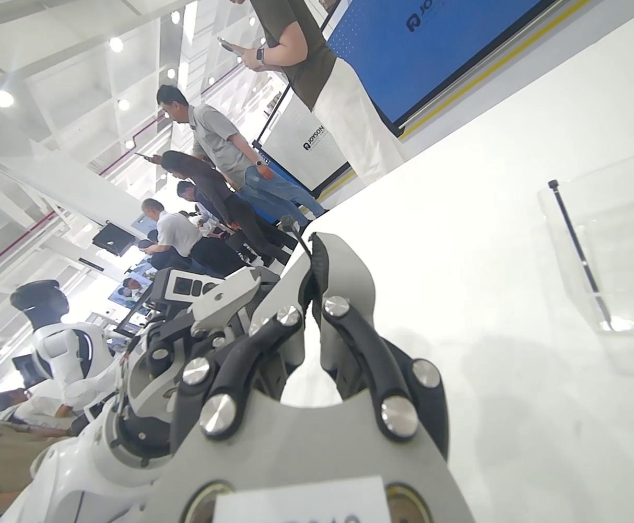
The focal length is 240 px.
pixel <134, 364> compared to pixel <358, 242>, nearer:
Pixel <134, 364>
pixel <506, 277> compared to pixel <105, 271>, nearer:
Pixel <506, 277>
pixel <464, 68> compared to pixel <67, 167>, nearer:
Pixel <464, 68>
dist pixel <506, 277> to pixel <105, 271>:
495 centimetres
